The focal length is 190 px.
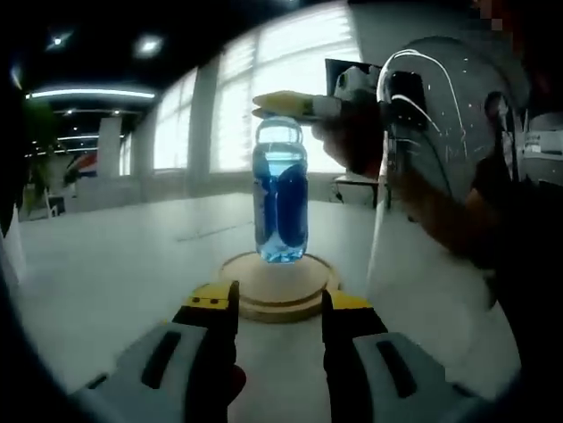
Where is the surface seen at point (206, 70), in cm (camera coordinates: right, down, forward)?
(-115.3, -210.9, 209.7)

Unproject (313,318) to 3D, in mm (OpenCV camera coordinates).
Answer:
(33, 112, 172)

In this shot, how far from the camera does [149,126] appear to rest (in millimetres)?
3382

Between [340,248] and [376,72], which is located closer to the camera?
[376,72]

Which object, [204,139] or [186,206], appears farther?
[204,139]

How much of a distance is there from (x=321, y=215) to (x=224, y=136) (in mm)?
1759

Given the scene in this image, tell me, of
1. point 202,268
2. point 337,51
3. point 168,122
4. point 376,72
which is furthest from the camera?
point 168,122

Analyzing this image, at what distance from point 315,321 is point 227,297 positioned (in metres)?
0.117

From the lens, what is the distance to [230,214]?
2.149ft

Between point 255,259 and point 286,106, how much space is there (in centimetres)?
21.9

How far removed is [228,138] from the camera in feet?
6.334

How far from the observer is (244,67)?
5.562 feet

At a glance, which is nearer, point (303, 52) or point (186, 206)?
point (186, 206)

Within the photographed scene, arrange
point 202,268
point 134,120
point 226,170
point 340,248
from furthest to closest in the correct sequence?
point 134,120, point 226,170, point 340,248, point 202,268

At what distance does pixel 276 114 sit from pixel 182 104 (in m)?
3.288

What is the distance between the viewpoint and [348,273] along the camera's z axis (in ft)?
0.862

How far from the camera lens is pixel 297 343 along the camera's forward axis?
13.9 centimetres

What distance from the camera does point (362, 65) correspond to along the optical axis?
29.40 inches

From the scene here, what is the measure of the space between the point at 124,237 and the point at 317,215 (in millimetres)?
612

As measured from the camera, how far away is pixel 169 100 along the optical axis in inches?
110.08

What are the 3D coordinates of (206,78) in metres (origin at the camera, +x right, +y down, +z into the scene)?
(-1.115, -1.927, 2.100)

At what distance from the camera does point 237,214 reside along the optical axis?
0.657 meters

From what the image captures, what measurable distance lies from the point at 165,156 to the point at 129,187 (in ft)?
8.728
